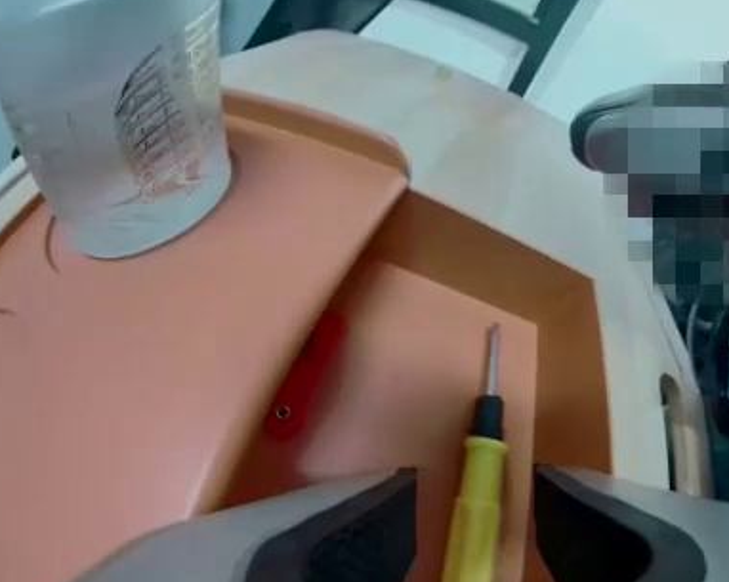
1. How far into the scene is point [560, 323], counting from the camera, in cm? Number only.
14.1
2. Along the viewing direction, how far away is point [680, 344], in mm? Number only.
179
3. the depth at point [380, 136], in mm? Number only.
129
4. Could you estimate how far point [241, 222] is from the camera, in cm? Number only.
10.9
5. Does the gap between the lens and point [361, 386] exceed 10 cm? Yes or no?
yes
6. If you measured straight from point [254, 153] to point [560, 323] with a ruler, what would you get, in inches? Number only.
7.1
